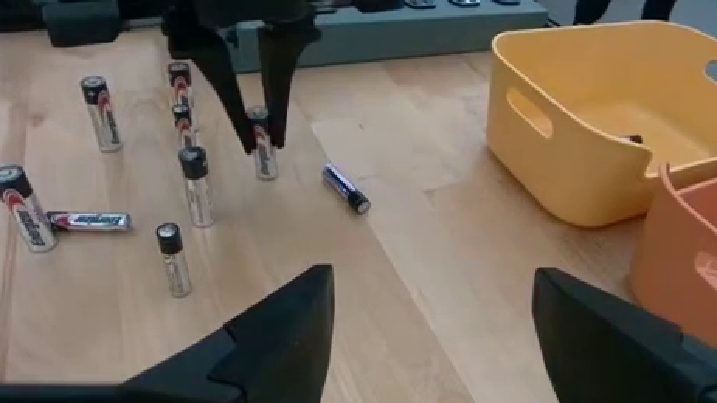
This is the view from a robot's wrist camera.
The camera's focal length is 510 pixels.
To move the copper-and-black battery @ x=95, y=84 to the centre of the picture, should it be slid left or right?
right

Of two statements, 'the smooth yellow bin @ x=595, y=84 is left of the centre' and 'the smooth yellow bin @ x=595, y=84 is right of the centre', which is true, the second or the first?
the second

